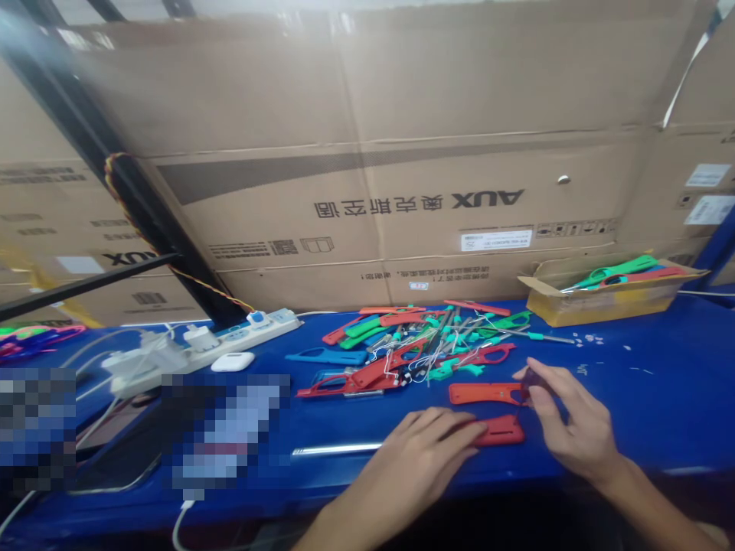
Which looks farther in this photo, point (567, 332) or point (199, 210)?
point (199, 210)

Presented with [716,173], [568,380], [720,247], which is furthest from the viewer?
[720,247]

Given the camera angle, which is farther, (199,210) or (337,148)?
(199,210)

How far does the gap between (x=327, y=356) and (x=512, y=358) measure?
0.324 m

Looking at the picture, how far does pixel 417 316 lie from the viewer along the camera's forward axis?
51.8 centimetres

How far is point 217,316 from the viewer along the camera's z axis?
662 mm

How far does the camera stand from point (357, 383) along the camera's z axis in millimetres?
381

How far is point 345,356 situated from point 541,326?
1.274ft

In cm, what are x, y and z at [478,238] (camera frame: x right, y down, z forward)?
(22.8, -10.2, 46.3)

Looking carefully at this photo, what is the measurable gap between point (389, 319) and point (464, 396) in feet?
0.751

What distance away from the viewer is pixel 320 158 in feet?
1.407

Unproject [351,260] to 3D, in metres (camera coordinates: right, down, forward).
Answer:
(-0.028, -0.042, 0.540)

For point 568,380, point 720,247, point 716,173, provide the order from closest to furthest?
point 568,380, point 716,173, point 720,247

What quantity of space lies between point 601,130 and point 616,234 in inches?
10.44

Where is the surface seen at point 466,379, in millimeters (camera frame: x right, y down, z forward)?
(153, 213, 356)

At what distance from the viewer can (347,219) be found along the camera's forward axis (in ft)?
1.587

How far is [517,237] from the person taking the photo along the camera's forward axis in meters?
0.447

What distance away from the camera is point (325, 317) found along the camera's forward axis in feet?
2.006

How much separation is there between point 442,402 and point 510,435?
9.4cm

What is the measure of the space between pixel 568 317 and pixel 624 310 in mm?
116

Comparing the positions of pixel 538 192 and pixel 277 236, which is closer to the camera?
pixel 538 192

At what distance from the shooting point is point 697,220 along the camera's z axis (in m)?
0.381

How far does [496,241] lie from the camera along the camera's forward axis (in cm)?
45.8
